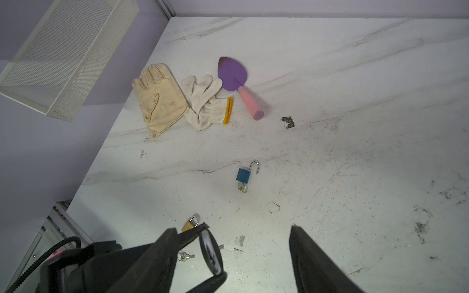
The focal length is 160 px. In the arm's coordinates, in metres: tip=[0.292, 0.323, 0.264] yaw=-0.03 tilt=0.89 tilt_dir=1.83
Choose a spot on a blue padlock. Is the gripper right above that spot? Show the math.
Blue padlock: pixel (243, 173)
Spot straight below the gripper: (273, 218)
Gap right in the picture ~ -0.052 m
Gap up in the picture ~ 0.080 m
Picture right, in the arm's axes = (cos(yaw), sin(yaw)) = (cos(-0.03), sin(-0.03)) = (1.000, -0.030)
Picture up, in the arm's axes = (-sin(yaw), cos(yaw)) = (0.030, 1.000)
Move = gap right * picture right + gap up * picture up = -0.052 * (1.000, -0.030) + 0.080 * (0.030, 1.000) = (-0.050, 0.082) m
Target = tip + move = (0.292, 0.323) + (-0.050, 0.082) = (0.242, 0.405) m
Distance to move = sqrt((-0.050)**2 + 0.082**2) = 0.096 m
Lined up (within 0.02 m)? 0.096 >= 0.02, so no
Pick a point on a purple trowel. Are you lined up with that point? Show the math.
Purple trowel: pixel (232, 71)
Spot straight below the gripper: (273, 218)
Gap right in the picture ~ -0.072 m
Gap up in the picture ~ 0.333 m
Picture right, in the arm's axes = (cos(yaw), sin(yaw)) = (cos(-0.03), sin(-0.03)) = (1.000, -0.030)
Picture up, in the arm's axes = (-sin(yaw), cos(yaw)) = (0.030, 1.000)
Move = gap right * picture right + gap up * picture up = -0.072 * (1.000, -0.030) + 0.333 * (0.030, 1.000) = (-0.062, 0.335) m
Target = tip + move = (0.292, 0.323) + (-0.062, 0.335) = (0.230, 0.658) m
Distance to move = sqrt((-0.062)**2 + 0.335**2) = 0.341 m
Lined up (within 0.02 m)? 0.341 >= 0.02, so no
